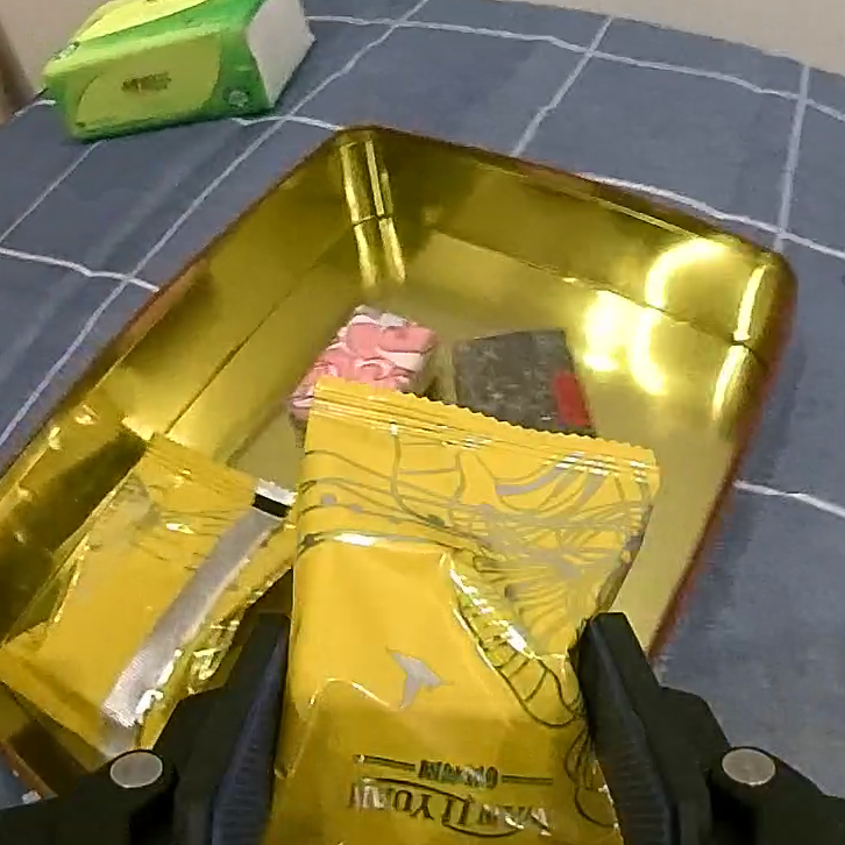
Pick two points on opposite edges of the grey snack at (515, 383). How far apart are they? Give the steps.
True size ≈ 3.8 cm
Endpoints: (451, 387), (579, 381)
Size in pixels = sqrt((579 - 451)^2 + (387 - 381)^2) = 128 px
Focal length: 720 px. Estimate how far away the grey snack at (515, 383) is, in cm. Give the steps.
Distance = focal length * true size / size in pixels = 720 * 3.8 / 128 = 21.4 cm
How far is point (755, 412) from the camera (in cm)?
17.5
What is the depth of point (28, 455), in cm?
18.7
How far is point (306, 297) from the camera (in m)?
0.268
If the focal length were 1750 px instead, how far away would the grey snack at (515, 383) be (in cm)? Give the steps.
Distance = focal length * true size / size in pixels = 1750 * 3.8 / 128 = 52.0 cm
